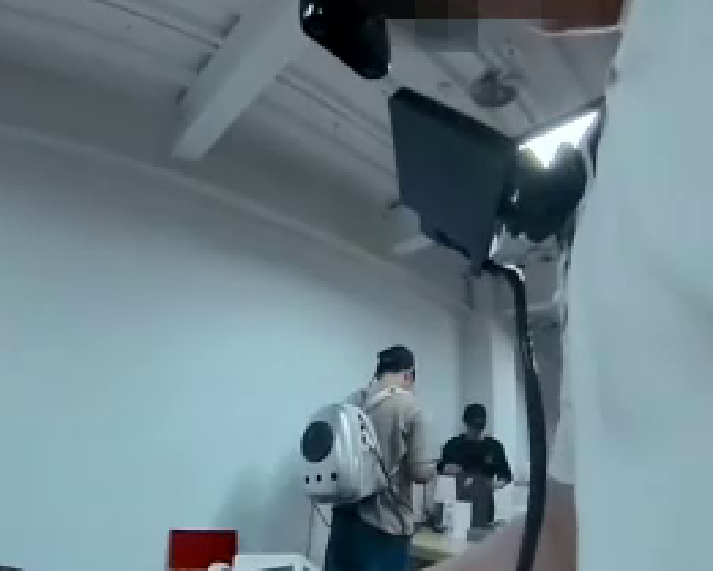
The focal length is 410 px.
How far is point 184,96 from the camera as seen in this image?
1.743 meters

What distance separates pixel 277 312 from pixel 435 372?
134.5 cm

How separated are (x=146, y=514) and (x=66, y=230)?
3.857ft

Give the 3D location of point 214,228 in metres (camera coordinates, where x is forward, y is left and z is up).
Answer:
(1.851, 0.608, 0.278)

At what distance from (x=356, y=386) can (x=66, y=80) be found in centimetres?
201.3

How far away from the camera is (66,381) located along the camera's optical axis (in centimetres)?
118.5

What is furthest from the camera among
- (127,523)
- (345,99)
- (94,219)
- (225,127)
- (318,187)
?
(318,187)

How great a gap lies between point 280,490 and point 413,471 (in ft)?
2.003

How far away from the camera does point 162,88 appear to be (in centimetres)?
167.3

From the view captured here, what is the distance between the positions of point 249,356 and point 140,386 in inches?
21.30

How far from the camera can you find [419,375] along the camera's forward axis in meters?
2.751

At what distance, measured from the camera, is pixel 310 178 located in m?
2.331

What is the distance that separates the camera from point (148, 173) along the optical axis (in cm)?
164.5

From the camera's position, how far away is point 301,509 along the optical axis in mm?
1839

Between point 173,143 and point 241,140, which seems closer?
point 173,143

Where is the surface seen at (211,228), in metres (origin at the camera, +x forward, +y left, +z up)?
(1.842, 0.618, 0.278)

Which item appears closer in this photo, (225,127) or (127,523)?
(127,523)

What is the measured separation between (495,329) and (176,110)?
2.467 m

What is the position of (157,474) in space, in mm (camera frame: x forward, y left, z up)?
(1346, 721, -713)

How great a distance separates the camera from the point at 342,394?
2.199m

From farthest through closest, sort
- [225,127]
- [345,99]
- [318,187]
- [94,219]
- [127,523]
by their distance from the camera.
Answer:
[318,187] > [345,99] > [225,127] > [94,219] > [127,523]

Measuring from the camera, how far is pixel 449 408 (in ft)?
9.719
